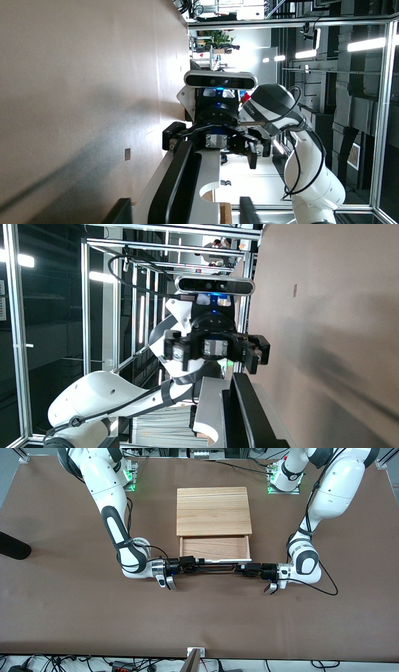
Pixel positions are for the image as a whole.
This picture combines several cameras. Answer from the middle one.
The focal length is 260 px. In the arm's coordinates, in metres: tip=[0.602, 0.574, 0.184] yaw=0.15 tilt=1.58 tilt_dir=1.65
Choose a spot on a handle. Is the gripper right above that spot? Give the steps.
Handle: at (250, 436)
Where the gripper would land: (229, 445)
Offset right in the picture: about 0.016 m
Offset up in the picture: about -0.023 m, ignoring height (the point only appears above the landing spot because of the viewpoint)
Picture right, in the arm's axes = (cos(yaw), sin(yaw)) = (cos(0.15), sin(0.15)) = (0.989, 0.149)
Picture up, in the arm's axes = (-sin(yaw), cos(yaw)) = (-0.149, 0.989)
Move = offset right * picture right + offset up * picture up = 0.016 * (0.989, 0.149) + (-0.023) * (-0.149, 0.989) = (0.019, -0.020) m
New position = tip + move = (0.602, 0.574) + (0.019, -0.020) = (0.621, 0.554) m
Length of the move = sqrt(0.019^2 + (-0.020)^2) = 0.028 m
Lined up (within 0.02 m)? 0.028 >= 0.02, so no
